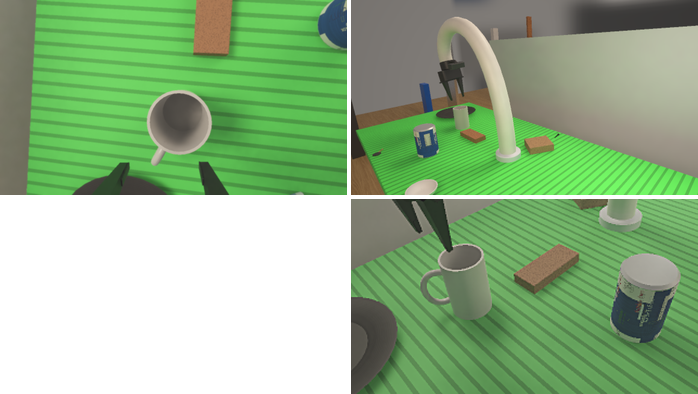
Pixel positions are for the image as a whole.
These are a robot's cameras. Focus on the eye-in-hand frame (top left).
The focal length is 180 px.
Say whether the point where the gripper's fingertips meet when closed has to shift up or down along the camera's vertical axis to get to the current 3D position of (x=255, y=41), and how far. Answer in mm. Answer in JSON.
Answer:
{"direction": "up", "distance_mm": 140}

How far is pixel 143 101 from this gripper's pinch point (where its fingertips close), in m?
0.155

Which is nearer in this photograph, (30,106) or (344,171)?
(344,171)

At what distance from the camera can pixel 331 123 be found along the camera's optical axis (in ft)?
0.898

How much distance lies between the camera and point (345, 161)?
0.274 meters

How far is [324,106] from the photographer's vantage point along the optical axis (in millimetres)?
273

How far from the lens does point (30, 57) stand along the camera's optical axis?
0.561 m

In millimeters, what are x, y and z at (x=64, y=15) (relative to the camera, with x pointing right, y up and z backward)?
(-177, 134, -301)

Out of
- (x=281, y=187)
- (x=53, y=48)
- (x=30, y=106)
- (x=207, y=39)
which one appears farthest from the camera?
(x=30, y=106)

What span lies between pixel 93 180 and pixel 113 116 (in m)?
0.106

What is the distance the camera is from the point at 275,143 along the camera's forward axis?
11.09 inches

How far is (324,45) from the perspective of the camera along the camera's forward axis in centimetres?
27.0

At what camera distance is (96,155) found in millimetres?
307

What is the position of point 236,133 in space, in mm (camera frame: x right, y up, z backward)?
(98, -55, -286)

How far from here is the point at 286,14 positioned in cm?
27.2

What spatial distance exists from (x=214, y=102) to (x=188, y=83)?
50mm

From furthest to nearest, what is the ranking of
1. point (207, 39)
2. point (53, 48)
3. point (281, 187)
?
point (53, 48)
point (281, 187)
point (207, 39)

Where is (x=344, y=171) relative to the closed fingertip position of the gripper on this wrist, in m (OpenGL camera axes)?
(0.263, -0.054, -0.120)

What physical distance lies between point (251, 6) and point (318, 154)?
0.798 ft

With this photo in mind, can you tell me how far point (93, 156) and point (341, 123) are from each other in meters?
0.388

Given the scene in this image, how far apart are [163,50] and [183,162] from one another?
17.9cm

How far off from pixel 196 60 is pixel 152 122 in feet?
0.424

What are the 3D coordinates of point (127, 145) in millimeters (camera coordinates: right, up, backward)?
(-75, -78, -302)

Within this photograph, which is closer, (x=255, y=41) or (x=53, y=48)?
(x=255, y=41)

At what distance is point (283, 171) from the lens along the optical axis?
0.927 feet

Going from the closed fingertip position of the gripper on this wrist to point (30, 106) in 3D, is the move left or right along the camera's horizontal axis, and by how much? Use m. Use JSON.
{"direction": "left", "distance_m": 0.438}
